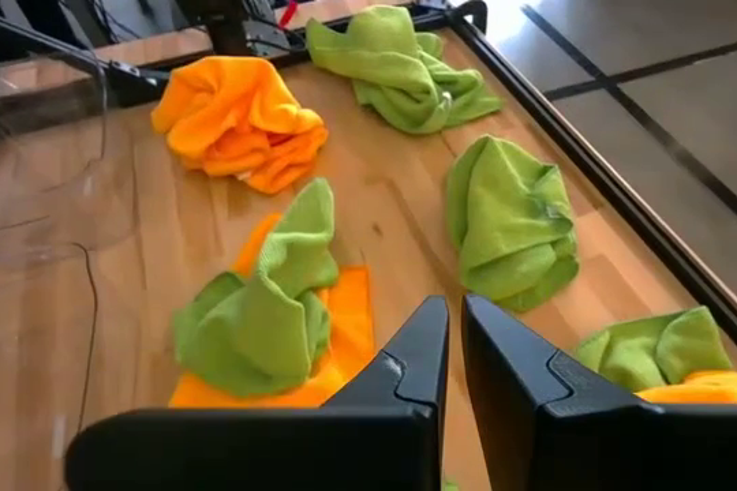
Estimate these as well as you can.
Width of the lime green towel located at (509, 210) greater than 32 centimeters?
No.
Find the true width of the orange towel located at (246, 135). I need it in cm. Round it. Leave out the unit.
20
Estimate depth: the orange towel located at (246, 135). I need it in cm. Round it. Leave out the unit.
55
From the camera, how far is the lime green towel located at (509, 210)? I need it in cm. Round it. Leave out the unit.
48
